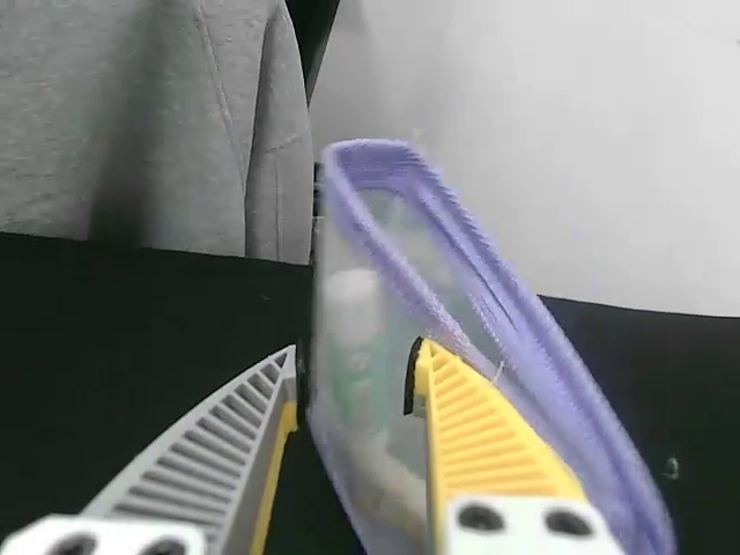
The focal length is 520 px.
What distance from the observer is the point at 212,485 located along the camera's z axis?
88 millimetres

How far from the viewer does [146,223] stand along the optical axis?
0.414 meters

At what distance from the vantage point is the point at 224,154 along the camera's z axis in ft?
1.323

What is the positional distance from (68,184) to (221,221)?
0.110 meters

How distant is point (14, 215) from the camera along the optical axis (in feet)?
1.242

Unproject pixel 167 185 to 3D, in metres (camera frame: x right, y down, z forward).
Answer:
(-0.156, -0.071, 0.402)

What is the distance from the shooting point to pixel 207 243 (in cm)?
43.5

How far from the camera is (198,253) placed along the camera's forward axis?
1.440 ft

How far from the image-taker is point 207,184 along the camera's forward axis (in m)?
0.409

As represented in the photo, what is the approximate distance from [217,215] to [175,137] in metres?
0.068

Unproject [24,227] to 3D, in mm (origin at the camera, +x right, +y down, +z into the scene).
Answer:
(-254, -37, 386)

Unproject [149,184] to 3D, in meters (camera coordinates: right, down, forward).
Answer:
(-0.168, -0.071, 0.400)

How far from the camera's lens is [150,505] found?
0.267ft

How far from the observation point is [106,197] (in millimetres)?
398
